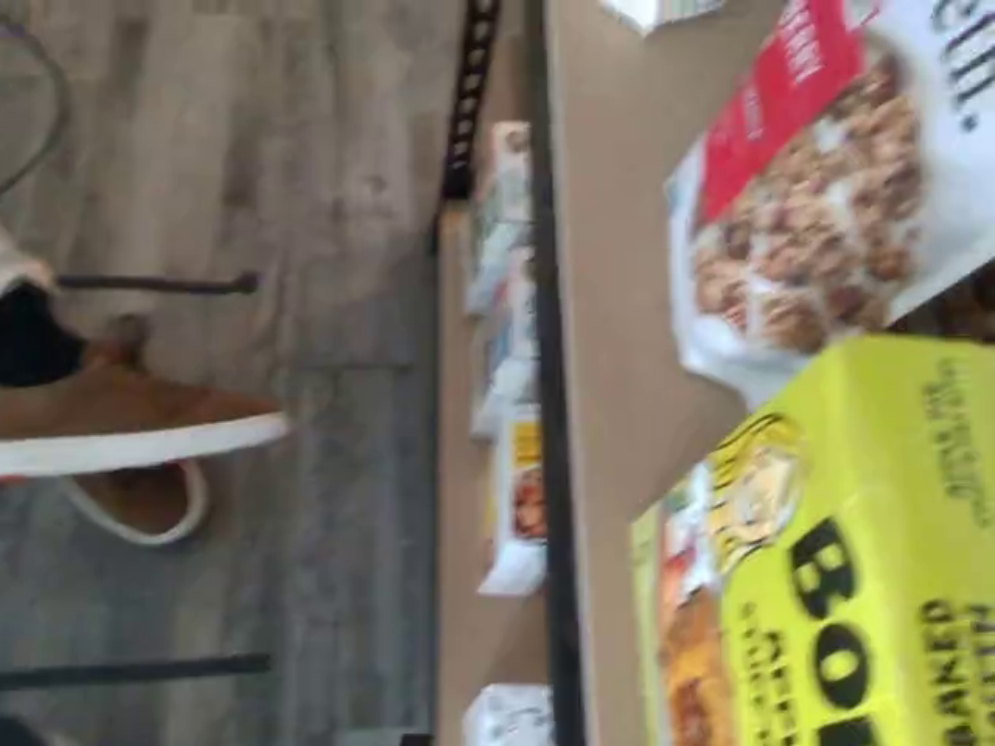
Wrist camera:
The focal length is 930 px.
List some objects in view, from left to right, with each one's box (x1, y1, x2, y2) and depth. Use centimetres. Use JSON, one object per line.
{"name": "brown shoe", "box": [0, 354, 289, 479], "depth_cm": 93.3}
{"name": "brown shoe", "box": [64, 460, 208, 547], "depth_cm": 100.8}
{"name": "white food box", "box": [465, 121, 532, 314], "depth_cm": 92.9}
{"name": "white food box", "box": [471, 247, 538, 438], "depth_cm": 91.2}
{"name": "white food box", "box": [479, 404, 546, 597], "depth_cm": 82.3}
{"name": "yellow snack box", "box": [631, 337, 995, 746], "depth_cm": 21.7}
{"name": "white granola bag", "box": [667, 0, 995, 407], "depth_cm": 29.8}

